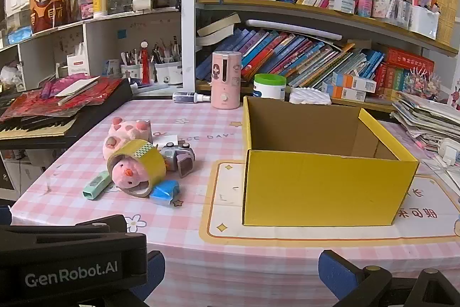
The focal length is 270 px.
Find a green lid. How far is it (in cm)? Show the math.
Position in the image: (267, 79)
Edges: (254, 78), (286, 81)
Apparent span = √((286 - 254)² + (81 - 78)²) = 32 px
Actual span ≈ 9.0 cm
Depth = focal length × actual span / apparent span = 270 × 9.0 / 32 = 75.9 cm
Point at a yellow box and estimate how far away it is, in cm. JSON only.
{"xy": [322, 166], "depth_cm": 31.5}
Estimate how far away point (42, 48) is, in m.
0.87
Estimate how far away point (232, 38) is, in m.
0.78
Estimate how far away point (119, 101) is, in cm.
77.4
